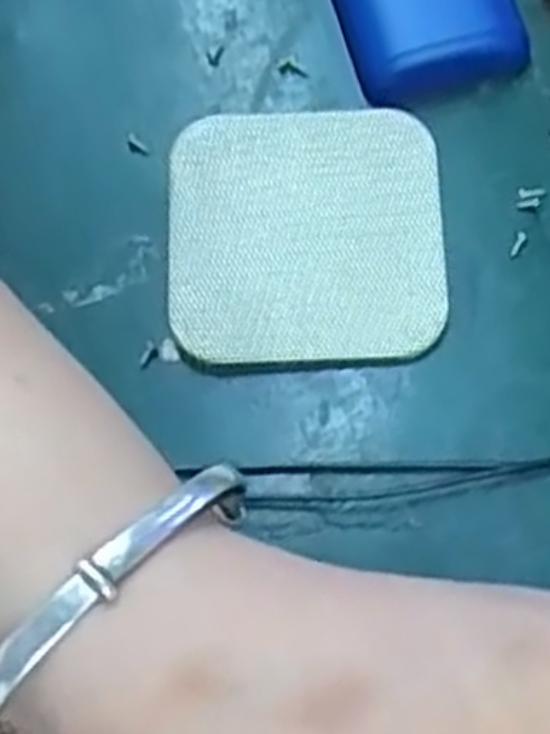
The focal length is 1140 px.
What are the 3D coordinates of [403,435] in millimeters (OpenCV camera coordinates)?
(30, 16, 262)

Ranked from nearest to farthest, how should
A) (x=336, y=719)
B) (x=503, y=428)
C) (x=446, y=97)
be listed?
(x=336, y=719) < (x=503, y=428) < (x=446, y=97)

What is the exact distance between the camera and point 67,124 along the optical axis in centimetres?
29.1

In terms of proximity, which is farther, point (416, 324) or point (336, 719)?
point (416, 324)

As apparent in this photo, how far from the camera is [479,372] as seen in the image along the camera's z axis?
0.26 meters

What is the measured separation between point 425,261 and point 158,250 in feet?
0.21

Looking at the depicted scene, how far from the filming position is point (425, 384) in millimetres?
266

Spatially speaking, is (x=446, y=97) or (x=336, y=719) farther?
(x=446, y=97)

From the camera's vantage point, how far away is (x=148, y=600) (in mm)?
173

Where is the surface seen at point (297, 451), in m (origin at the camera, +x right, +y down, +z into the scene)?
(0.005, 0.019, 0.261)

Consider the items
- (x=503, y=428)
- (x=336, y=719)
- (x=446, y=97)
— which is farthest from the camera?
(x=446, y=97)

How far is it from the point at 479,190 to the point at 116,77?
0.10m

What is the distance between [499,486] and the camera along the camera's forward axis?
25.4 cm

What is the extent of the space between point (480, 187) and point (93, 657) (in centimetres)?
15.8

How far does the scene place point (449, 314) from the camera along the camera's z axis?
26.7 centimetres

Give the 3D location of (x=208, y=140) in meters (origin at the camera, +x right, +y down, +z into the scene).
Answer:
(-0.016, -0.056, 0.285)

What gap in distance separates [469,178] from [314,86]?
0.159ft

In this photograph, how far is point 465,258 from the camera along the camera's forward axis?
0.27 metres

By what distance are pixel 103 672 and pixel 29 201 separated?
14.7cm

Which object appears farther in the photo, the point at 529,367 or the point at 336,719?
the point at 529,367

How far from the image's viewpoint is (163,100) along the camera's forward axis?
0.955 feet

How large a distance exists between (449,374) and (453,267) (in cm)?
2.6

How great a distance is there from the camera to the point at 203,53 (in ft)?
0.97
